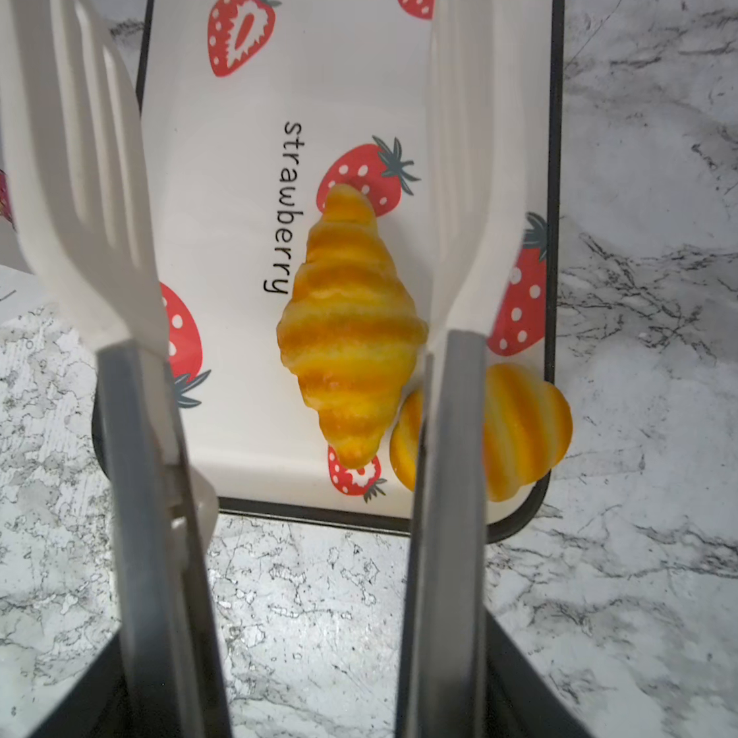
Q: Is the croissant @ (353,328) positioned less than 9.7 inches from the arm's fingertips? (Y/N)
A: Y.
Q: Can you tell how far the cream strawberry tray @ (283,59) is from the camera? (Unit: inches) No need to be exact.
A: 12
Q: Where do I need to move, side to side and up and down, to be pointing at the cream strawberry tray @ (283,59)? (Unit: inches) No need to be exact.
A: left 1, up 4
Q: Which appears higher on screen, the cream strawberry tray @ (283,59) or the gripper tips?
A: The cream strawberry tray @ (283,59).
